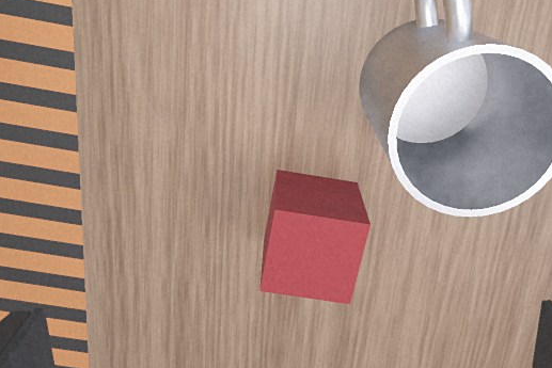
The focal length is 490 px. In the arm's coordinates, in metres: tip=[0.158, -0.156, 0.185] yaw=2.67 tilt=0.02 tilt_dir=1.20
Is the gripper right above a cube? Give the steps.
Cube: pixel (314, 238)
Where the gripper would land: (289, 112)
Offset right in the image ≈ 0.011 m
Offset up in the image ≈ -0.047 m
Image right, in the arm's axes = (cos(yaw), sin(yaw)) = (cos(2.67), sin(2.67)) = (-0.891, 0.454)
Image up, in the arm's axes = (-sin(yaw), cos(yaw)) = (-0.454, -0.891)
Move = offset right * image right + offset up * image up = 0.011 * (-0.891, 0.454) + (-0.047) * (-0.454, -0.891) = (0.012, 0.047) m
Goal = tip + move = (0.158, -0.156) + (0.012, 0.047) = (0.170, -0.109) m
Length of the move = sqrt(0.012^2 + 0.047^2) = 0.049 m
Lined up (within 0.02 m)? 0.049 >= 0.02, so no
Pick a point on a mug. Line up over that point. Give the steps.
Mug: pixel (466, 107)
Where the gripper would land: (289, 112)
Offset right in the image ≈ 0.090 m
Offset up in the image ≈ 0.003 m
Image right, in the arm's axes = (cos(yaw), sin(yaw)) = (cos(2.67), sin(2.67)) = (-0.891, 0.454)
Image up, in the arm's axes = (-sin(yaw), cos(yaw)) = (-0.454, -0.891)
Move = offset right * image right + offset up * image up = 0.090 * (-0.891, 0.454) + 0.003 * (-0.454, -0.891) = (-0.082, 0.038) m
Goal = tip + move = (0.158, -0.156) + (-0.082, 0.038) = (0.076, -0.118) m
Length of the move = sqrt((-0.082)^2 + 0.038^2) = 0.090 m
Lined up before moving (within 0.02 m)? 0.090 >= 0.02, so no
